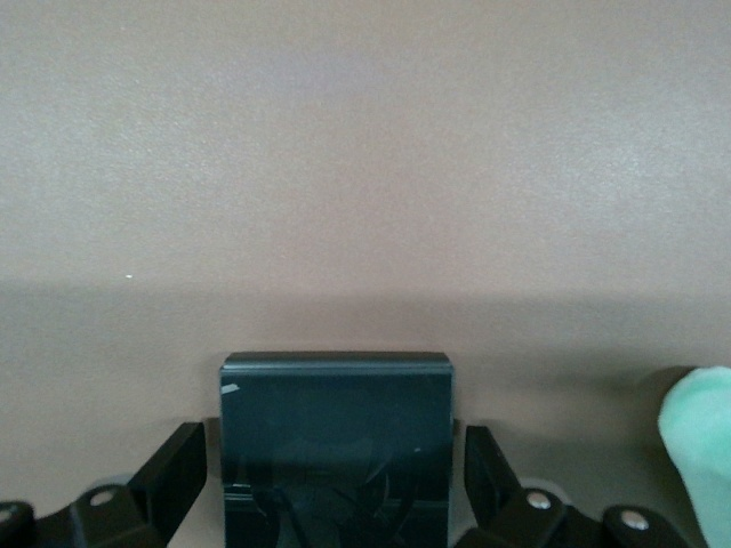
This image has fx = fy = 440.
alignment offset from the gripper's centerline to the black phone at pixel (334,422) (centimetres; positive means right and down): [+0.0, -1.7]
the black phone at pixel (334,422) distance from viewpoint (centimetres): 13.7
